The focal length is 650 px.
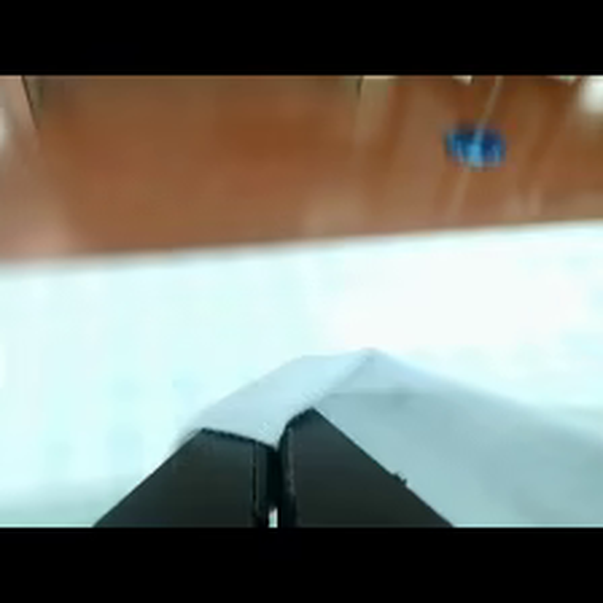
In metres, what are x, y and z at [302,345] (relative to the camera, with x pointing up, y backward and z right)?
(-0.045, -0.856, 0.029)

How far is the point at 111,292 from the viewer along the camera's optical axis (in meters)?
0.902

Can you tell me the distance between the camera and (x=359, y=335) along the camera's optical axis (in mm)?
874

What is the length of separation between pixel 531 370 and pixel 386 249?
0.280m

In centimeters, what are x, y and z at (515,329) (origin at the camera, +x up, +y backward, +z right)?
(-2.5, -89.7, 32.5)

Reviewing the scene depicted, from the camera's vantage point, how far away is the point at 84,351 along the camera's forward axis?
2.724ft

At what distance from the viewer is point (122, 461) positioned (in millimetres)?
727

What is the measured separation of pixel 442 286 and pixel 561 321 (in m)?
0.170

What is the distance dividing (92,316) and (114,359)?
83mm

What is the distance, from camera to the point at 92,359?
82.2 centimetres

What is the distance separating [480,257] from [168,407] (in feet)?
1.737

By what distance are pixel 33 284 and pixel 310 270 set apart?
15.51 inches

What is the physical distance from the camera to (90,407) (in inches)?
30.48

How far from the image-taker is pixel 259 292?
3.012 feet

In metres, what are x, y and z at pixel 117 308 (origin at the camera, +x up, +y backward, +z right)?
(0.005, -0.882, -0.224)

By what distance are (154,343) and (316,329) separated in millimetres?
215

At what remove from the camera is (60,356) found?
0.823m

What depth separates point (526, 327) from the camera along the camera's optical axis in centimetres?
90.1
